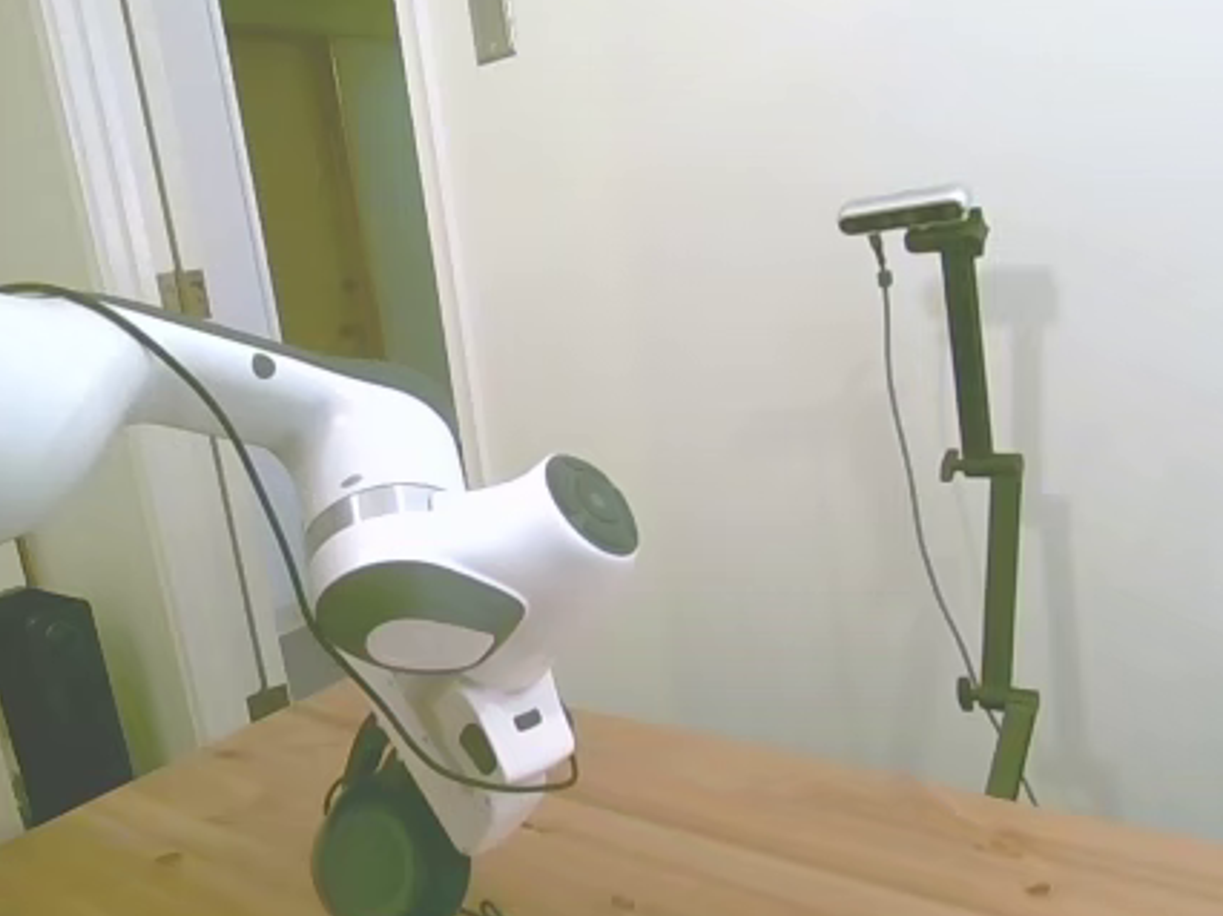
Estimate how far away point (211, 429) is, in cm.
60.6
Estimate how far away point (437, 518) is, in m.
0.583
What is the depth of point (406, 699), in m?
0.742
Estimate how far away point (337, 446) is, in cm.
61.1
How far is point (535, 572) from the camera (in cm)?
59.8
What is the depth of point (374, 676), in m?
0.760
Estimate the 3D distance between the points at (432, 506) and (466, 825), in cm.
24.1
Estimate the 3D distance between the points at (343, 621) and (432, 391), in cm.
15.4
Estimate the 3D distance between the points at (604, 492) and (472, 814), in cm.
23.3
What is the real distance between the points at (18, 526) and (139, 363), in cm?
9.9
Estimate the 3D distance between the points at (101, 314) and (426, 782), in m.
0.368
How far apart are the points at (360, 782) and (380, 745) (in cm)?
4.4
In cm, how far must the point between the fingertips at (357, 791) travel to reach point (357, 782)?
1.8
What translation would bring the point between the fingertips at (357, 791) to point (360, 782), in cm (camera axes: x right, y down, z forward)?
0.6, -1.2, -2.5
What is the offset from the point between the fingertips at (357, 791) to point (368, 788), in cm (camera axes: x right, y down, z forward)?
1.3, -0.9, -3.2
